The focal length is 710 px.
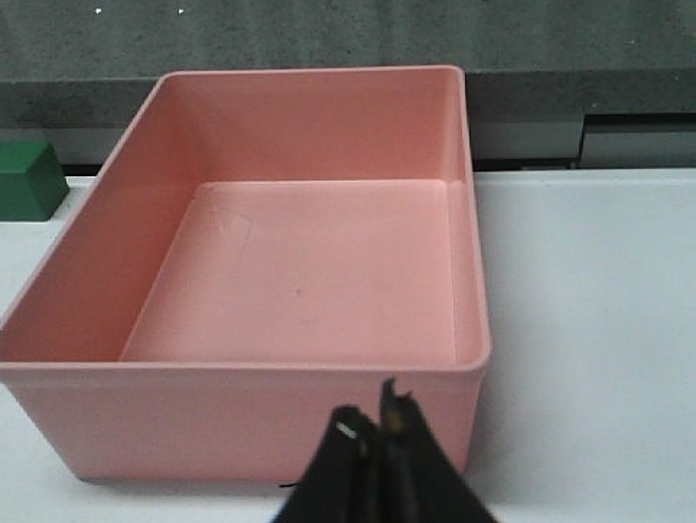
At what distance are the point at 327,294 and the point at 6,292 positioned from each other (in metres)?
0.241

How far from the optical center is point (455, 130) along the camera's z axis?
532 millimetres

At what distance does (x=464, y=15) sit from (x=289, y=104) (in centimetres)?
20.2

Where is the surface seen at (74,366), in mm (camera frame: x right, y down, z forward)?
(-126, 48, 332)

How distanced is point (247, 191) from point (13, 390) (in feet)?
0.994

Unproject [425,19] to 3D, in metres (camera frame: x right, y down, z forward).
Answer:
(0.071, -0.223, 0.656)

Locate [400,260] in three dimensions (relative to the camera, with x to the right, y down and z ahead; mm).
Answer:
(39, -1, 528)

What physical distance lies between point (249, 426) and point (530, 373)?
0.185 m

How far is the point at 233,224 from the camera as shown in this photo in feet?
1.891

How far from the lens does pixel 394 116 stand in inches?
22.58

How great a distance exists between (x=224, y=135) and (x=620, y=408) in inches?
14.63

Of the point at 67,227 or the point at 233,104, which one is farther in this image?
the point at 233,104

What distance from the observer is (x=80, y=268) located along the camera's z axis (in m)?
0.426

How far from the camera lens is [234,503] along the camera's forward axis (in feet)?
1.265

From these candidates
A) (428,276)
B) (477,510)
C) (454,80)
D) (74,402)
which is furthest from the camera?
(454,80)

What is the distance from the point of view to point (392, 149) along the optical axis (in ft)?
1.945

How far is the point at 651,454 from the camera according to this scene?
0.391m

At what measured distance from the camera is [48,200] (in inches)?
23.93

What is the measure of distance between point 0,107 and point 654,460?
57.2cm

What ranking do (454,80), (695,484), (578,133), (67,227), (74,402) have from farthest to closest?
(578,133) → (454,80) → (67,227) → (695,484) → (74,402)

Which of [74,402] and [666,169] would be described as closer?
[74,402]

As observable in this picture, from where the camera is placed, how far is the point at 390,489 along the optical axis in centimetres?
9.0
